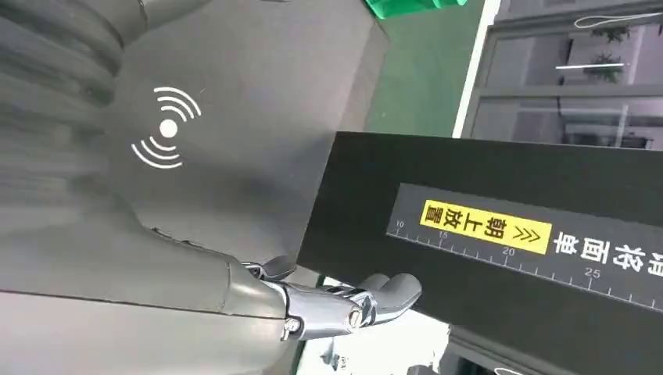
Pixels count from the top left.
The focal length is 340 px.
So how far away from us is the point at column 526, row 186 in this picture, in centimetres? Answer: 24.9 centimetres.
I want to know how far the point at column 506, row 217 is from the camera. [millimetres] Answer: 251 millimetres.
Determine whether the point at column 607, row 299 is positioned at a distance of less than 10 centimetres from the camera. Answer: No.
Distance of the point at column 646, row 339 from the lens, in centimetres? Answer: 19.2 centimetres.
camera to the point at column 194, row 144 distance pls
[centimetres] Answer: 24.7 centimetres.
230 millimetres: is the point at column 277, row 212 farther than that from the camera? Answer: Yes.
